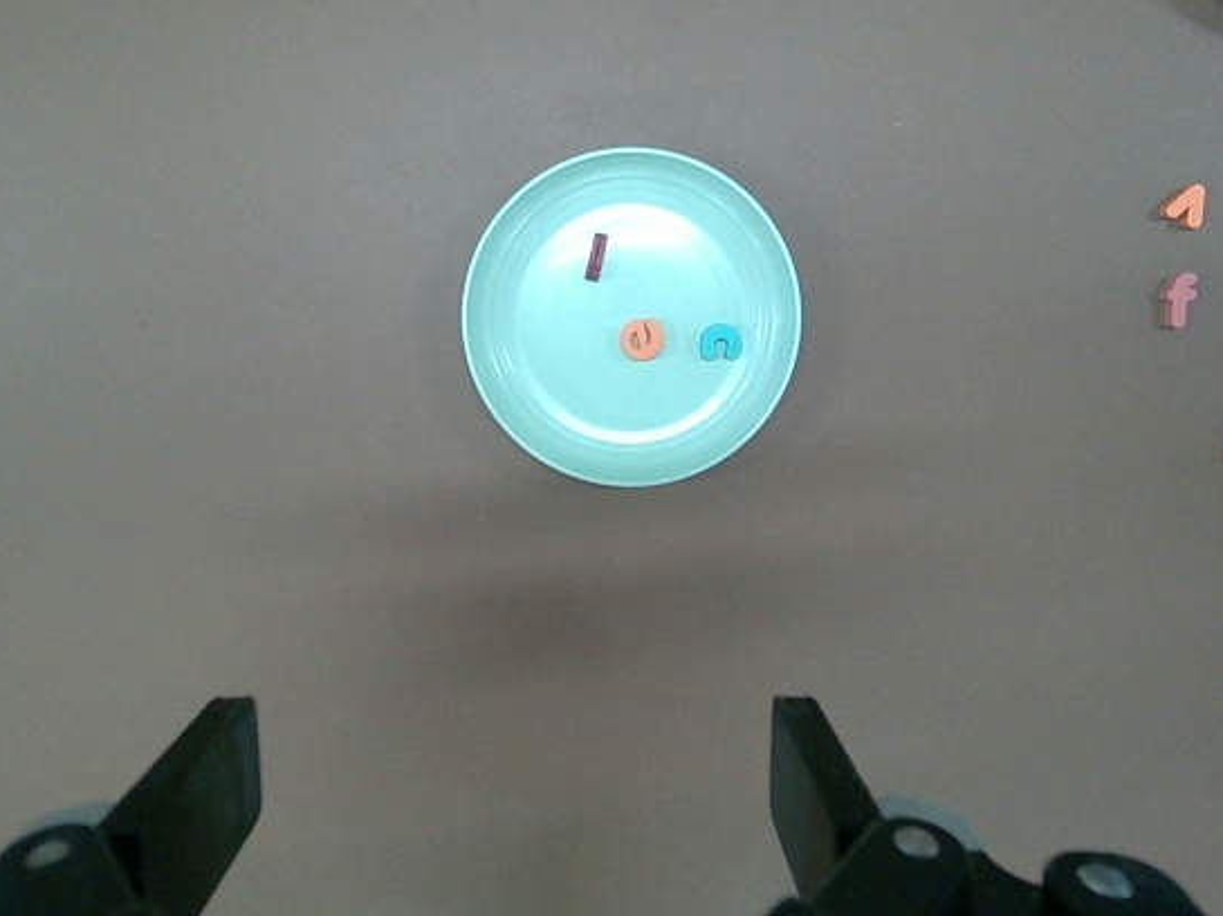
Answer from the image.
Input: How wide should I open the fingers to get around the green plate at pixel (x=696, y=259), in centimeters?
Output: About 19.5 cm.
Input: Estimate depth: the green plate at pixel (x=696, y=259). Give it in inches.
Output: About 20.5 in.
